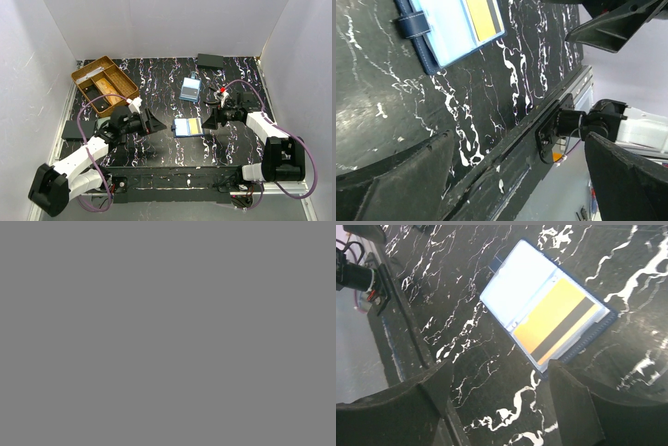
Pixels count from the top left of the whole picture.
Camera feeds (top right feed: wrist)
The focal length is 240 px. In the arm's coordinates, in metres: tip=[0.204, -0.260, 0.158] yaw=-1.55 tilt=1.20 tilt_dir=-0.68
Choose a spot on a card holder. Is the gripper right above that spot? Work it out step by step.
Card holder: at (433, 26)
Spot straight below the gripper: (386, 119)
Offset right in the image ≈ 0.044 m
Offset up in the image ≈ 0.095 m
Image right, in the arm's axes = (cos(yaw), sin(yaw)) = (cos(-1.55), sin(-1.55)) = (0.021, -1.000)
Image up, in the arm's axes = (-sin(yaw), cos(yaw)) = (1.000, 0.021)
Move = offset right × image right + offset up × image up = 0.044 × (0.021, -1.000) + 0.095 × (1.000, 0.021) = (0.096, -0.042) m
Goal = tip + move = (0.204, -0.260) + (0.096, -0.042) = (0.300, -0.302) m
Length of the move = √(0.096² + (-0.042)²) = 0.105 m
Lined up (within 0.02 m)? 0.105 ≥ 0.02, so no
